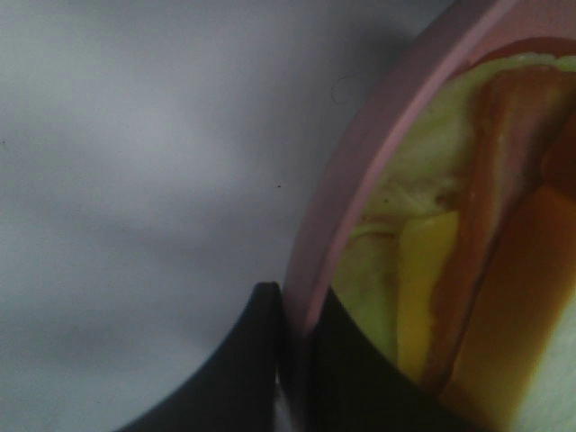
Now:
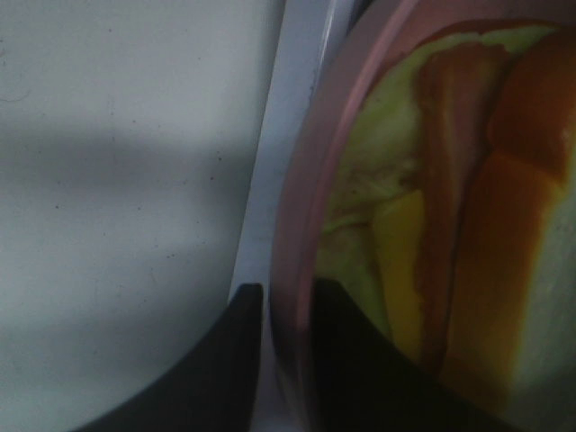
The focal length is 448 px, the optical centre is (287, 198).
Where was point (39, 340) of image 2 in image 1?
[282, 238]
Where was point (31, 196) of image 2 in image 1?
[322, 148]
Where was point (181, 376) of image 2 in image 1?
on the gripper
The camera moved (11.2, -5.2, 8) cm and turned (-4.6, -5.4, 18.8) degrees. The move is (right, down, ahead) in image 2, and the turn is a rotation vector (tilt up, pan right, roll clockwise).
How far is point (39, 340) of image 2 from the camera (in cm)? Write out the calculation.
In image 1: (282, 238)
Lens distortion: small
Without the rotation = (282, 238) rotated by (4.6, 5.4, -18.8) degrees = (331, 195)
Shift in x = 331 - 39 = 292 px
Pixels from centre = 331 - 287 = 44 px
Depth = (focal length * move right - pixels from centre * move ahead) / shift = (448 * 11.2 - 44 * 8) / 292 = (5017.6 - 352) / 292 = 4665.6 / 292 = 16.0 cm
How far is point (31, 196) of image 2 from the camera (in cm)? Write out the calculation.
In image 1: (322, 148)
Lens distortion: small
Without the rotation = (322, 148) rotated by (4.6, 5.4, -18.8) degrees = (340, 95)
Shift in x = 340 - 31 = 309 px
Pixels from centre = 340 - 287 = 53 px
Depth = (focal length * move right - pixels from centre * move ahead) / shift = (448 * 11.2 - 53 * 8) / 309 = (5017.6 - 424) / 309 = 4593.6 / 309 = 14.9 cm
